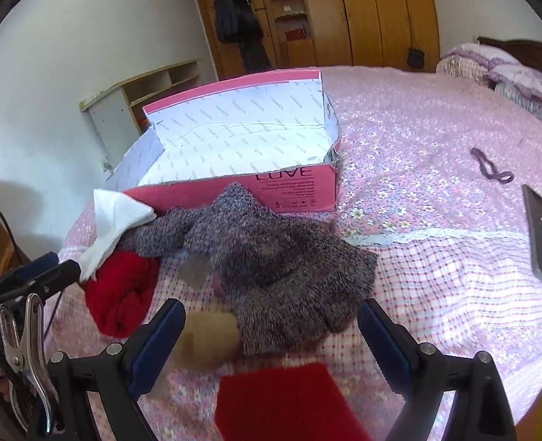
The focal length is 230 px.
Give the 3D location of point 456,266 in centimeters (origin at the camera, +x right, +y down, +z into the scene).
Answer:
(13.9, 3.1, 12.8)

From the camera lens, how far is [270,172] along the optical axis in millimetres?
176

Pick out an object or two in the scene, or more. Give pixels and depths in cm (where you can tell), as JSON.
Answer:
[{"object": "purple band", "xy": [490, 167]}, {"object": "grey knit", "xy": [279, 262], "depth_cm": 15.3}]

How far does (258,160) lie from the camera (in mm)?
271

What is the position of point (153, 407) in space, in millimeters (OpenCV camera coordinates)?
(-85, 132, 107)

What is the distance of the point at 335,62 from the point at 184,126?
8.950 feet

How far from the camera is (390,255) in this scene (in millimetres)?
155

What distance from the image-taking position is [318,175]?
17.2 cm

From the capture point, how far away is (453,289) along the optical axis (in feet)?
0.387

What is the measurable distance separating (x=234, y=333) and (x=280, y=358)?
3.3cm

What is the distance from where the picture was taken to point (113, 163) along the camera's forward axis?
130.3 centimetres

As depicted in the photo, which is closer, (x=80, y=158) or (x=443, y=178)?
(x=443, y=178)

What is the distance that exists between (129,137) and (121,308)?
1.403 meters

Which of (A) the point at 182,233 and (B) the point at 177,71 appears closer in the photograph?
(A) the point at 182,233

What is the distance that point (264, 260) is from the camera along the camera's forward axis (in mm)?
147

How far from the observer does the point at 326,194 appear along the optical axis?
186 millimetres

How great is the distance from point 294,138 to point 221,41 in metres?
3.327

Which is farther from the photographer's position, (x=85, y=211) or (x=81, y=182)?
(x=81, y=182)
